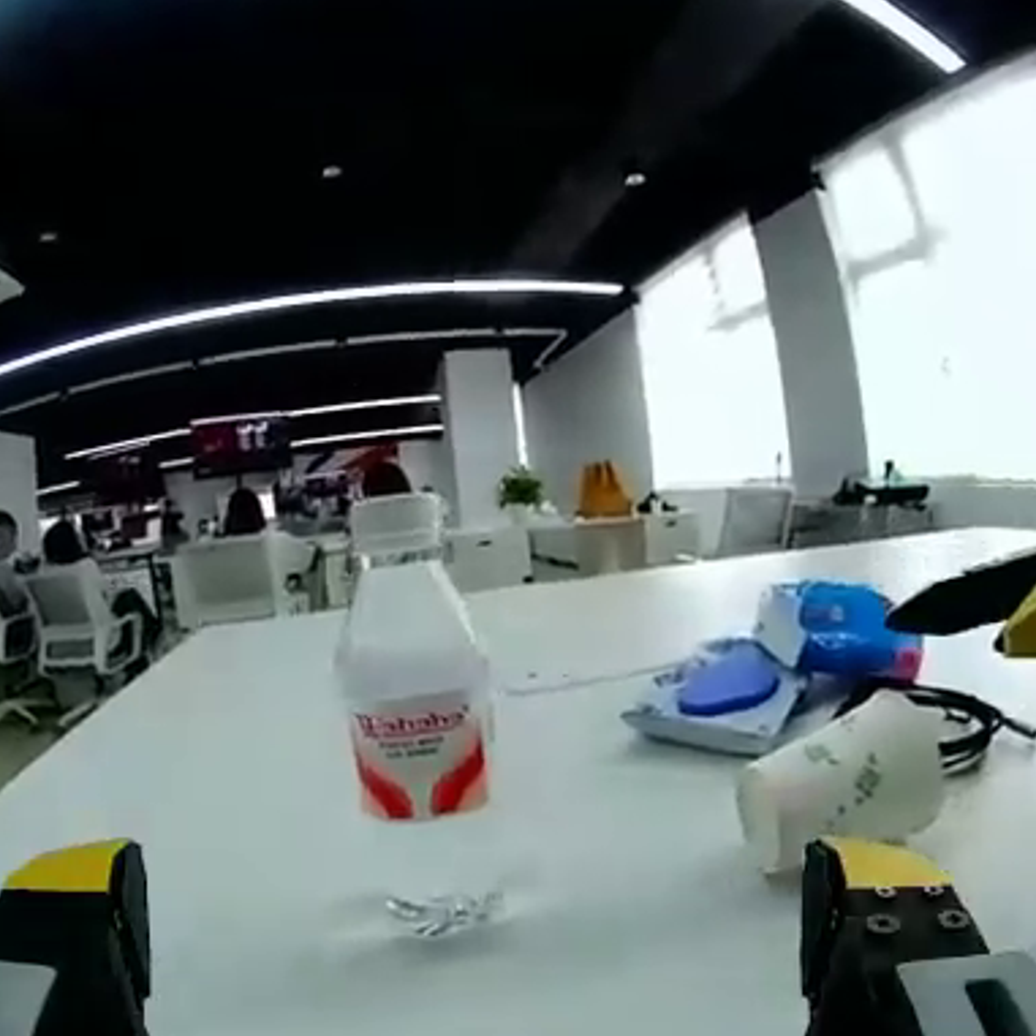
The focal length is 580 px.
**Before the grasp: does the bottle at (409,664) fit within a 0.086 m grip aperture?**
yes

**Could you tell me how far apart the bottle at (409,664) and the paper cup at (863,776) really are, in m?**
0.19

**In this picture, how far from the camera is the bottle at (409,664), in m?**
0.19

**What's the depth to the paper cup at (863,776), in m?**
0.20

